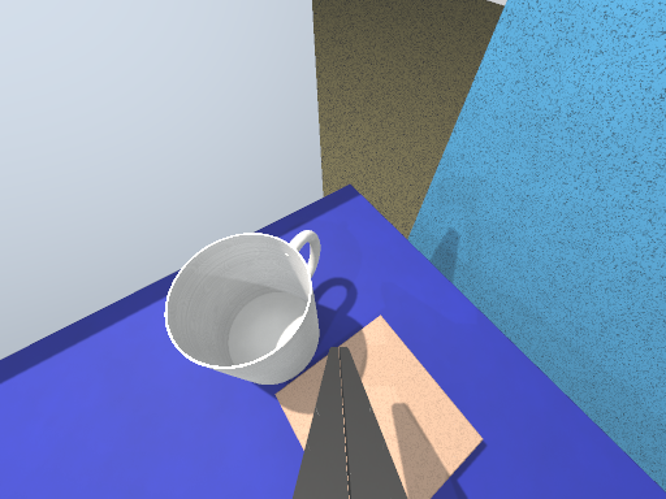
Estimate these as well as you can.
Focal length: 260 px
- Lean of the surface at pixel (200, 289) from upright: 0°
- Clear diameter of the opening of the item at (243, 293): 9 centimeters
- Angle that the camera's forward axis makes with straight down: 32°
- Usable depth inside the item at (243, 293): 11 centimeters
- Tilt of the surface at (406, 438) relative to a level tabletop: 0°
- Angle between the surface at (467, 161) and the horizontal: 90°
